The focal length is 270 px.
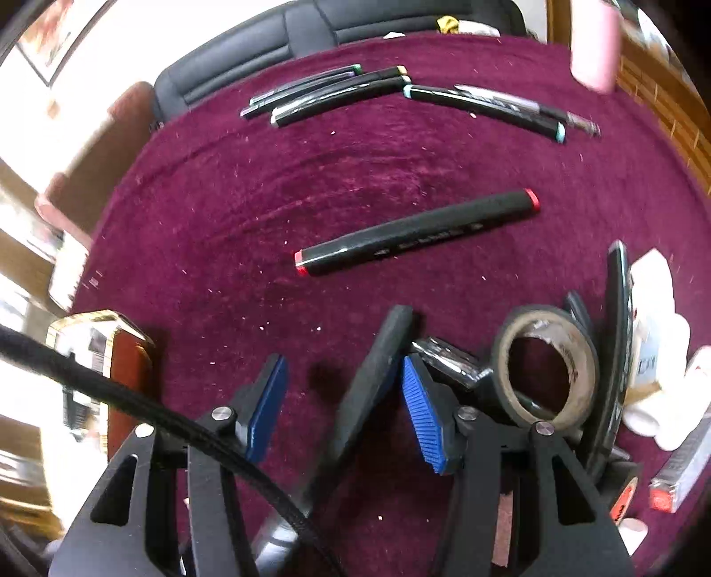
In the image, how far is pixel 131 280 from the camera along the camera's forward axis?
22.9cm

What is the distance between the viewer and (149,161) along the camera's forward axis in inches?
13.97

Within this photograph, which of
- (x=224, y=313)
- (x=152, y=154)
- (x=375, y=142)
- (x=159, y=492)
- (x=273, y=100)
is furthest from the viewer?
(x=152, y=154)

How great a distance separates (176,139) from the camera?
0.348 m

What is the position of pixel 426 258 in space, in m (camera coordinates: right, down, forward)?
(0.046, -0.018, 0.143)

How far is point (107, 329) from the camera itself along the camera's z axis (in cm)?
16.9

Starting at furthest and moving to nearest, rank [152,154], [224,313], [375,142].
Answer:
[152,154] > [375,142] > [224,313]

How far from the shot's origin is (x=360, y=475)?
0.110 meters

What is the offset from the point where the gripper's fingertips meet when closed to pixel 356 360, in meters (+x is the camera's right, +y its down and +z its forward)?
(0.006, -0.002, 0.004)

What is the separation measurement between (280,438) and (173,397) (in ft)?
0.299

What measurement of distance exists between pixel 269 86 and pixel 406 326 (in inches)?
15.35

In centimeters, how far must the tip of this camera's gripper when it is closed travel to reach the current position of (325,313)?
3.3

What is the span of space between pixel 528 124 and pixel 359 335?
0.701 ft

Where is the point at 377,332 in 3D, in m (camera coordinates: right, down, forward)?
(0.018, 0.020, 0.136)

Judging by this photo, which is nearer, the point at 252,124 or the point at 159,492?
the point at 159,492

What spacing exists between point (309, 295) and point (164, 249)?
0.575ft

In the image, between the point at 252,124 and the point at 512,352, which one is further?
the point at 252,124

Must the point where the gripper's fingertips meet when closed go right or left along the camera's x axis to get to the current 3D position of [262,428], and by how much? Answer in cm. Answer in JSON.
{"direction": "left", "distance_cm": 2.7}

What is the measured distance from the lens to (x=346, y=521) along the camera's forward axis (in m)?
0.100

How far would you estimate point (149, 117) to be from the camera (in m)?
1.010

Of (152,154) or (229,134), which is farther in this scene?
(152,154)

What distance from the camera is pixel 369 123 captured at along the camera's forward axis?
20.5 cm

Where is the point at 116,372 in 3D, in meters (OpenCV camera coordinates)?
(-0.160, 0.058, 0.139)

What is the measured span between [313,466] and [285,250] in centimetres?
12.9

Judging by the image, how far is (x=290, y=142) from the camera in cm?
22.6

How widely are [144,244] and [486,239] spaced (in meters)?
0.323

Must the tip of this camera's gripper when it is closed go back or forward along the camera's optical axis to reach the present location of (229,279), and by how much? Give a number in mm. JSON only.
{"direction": "forward", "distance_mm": 51}
